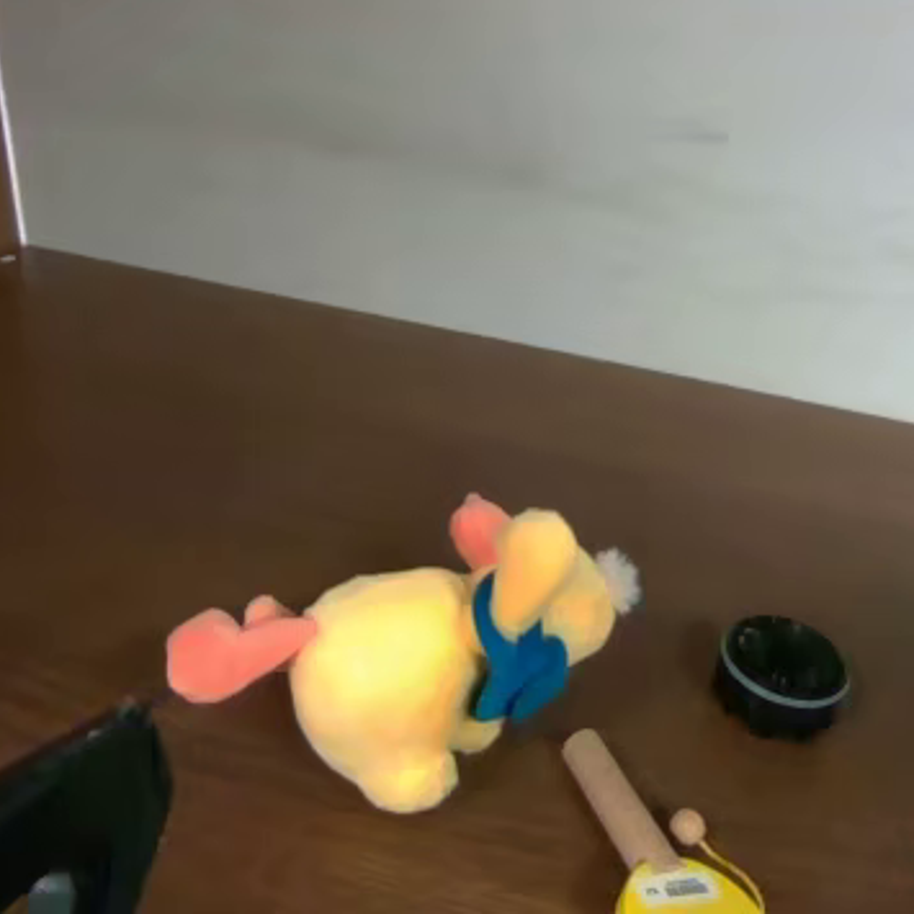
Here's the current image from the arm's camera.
Which is horizontally closer to the image's right edge, the yellow plush duck at 428,652 or the wooden handle at 624,814?
Answer: the wooden handle
Dragging the mouse pointer from the wooden handle at 624,814 to the yellow plush duck at 428,652 in this image, which way would it move, right or left?
Answer: left
